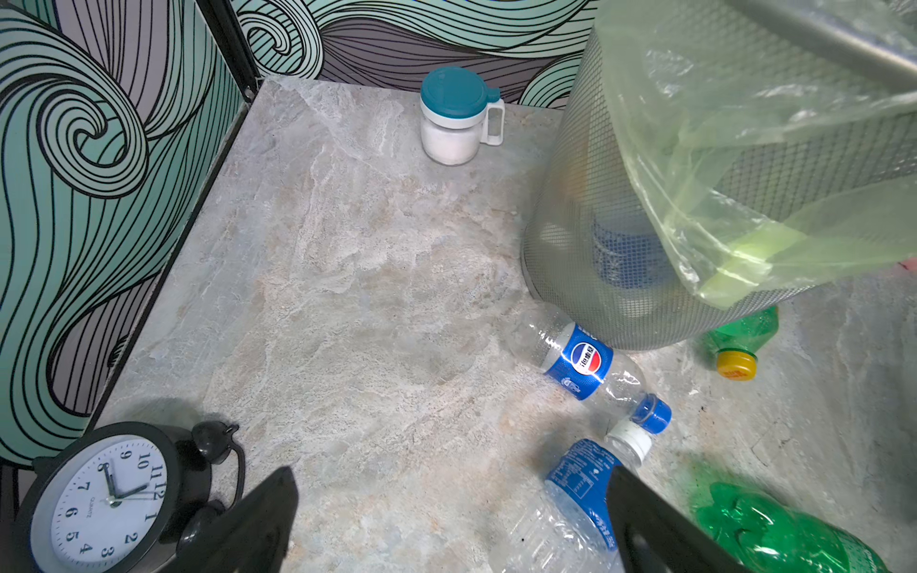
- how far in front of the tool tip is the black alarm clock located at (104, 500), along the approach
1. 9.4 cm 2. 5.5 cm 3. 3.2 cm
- 1.
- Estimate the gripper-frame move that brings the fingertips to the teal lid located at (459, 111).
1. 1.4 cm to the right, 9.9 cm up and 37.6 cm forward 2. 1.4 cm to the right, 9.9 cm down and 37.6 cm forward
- 1.
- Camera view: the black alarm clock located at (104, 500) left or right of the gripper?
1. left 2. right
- 1.
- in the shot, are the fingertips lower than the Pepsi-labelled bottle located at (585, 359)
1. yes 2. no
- 1.
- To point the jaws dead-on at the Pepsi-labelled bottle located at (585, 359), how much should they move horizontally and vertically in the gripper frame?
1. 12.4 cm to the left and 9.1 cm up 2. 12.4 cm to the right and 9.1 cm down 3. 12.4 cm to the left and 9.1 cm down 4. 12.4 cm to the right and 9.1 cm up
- 2.
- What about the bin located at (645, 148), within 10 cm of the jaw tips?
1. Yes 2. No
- 2.
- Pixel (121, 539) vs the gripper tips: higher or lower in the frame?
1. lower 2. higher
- 1.
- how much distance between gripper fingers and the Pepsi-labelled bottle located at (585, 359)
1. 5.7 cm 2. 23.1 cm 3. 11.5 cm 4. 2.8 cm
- 2.
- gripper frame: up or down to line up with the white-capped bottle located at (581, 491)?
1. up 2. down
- 2.
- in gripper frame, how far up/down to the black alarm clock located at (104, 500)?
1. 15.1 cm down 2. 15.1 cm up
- 1.
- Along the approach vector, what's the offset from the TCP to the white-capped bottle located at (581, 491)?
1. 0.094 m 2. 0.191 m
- 1.
